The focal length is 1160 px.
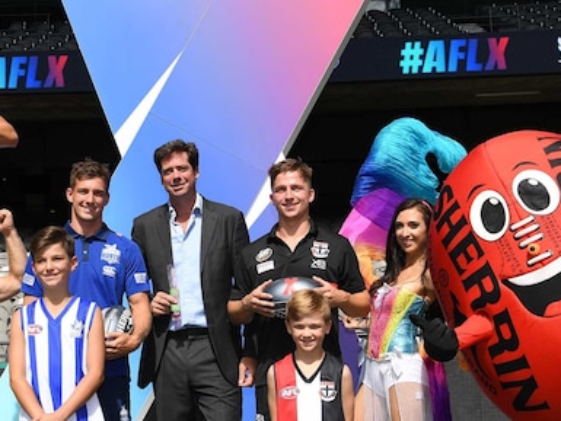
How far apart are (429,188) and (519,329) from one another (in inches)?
90.7

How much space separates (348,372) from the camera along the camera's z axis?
5.11 meters

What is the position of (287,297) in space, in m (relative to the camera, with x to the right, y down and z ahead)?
(0.03, 0.36, 4.85)

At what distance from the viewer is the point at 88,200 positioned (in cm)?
523

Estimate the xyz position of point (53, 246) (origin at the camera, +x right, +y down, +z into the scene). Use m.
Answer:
(-0.96, 0.15, 4.88)

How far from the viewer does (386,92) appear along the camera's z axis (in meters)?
21.4

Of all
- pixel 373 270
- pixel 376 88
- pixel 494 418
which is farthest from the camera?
pixel 376 88

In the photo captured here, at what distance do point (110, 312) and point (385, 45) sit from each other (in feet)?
46.9

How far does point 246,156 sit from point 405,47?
12670 mm

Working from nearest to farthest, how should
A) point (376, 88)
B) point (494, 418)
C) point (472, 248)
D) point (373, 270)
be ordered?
point (472, 248)
point (373, 270)
point (494, 418)
point (376, 88)

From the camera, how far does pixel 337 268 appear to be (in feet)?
16.7

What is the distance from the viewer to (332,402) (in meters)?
4.91

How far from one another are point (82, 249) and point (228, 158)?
1.53 metres

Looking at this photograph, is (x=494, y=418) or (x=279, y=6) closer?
(x=279, y=6)

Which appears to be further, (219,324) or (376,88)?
(376,88)

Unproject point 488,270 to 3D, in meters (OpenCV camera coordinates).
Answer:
(0.80, 0.23, 4.50)

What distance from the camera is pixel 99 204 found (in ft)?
17.4

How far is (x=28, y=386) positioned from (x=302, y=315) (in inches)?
47.0

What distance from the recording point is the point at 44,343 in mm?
4921

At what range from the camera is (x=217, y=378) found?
5159 millimetres

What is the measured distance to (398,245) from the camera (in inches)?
207

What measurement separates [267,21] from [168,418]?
2731 mm
